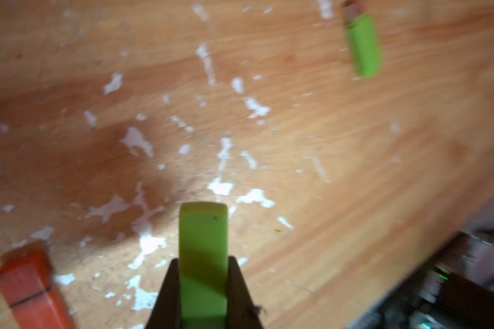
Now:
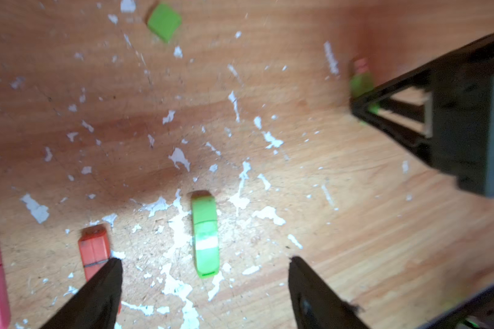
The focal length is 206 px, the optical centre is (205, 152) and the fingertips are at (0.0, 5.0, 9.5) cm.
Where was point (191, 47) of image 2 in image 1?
out of view
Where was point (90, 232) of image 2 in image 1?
[15, 258]
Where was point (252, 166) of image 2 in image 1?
[233, 142]
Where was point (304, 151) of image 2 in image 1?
[294, 118]
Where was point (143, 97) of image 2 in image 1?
[69, 54]
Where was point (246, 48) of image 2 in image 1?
out of view
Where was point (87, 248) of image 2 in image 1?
[10, 282]
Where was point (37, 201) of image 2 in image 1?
out of view
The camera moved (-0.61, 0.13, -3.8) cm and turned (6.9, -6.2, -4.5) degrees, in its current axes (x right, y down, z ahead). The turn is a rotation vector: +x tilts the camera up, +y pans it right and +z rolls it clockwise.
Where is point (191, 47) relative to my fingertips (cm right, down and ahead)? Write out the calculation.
Same point in image 1: out of view, so can't triangulate
Depth by eye ≈ 15.1 cm
Right of the camera ≈ -1.0 cm
Down from the camera ≈ -7.2 cm
From the fingertips = (right, down, depth) - fingertips = (-1.0, -7.2, 15.1) - (0.0, 5.0, 9.5) = (-1.0, -12.2, 5.6) cm
Would the fingertips close on that exact spot? no
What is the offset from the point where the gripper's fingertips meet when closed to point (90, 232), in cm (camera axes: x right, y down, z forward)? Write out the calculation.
Same point in image 1: (15, 258)
Lens distortion: small
Corrected for the turn = (15, 258) rotated by (-6.9, 6.2, 4.5) degrees = (34, 265)
Disparity in x = 34 - 90 = -56 px
Pixels from centre = 34 - 205 = -171 px
Depth = (focal length × move right - pixels from centre × move ahead) / disparity = (206 × (-0.61) - (-171) × (-3.8)) / (-56) = (-125.66 - 649.8) / (-56) = -775.46 / (-56) = 13.8 cm
Right of the camera ≈ -7.7 cm
Down from the camera ≈ 5.1 cm
From the fingertips = (right, down, depth) - fingertips = (-7.7, 5.1, 13.8) - (0.0, 5.0, 9.5) = (-7.7, 0.1, 4.3) cm
Would the fingertips close on that exact spot? no
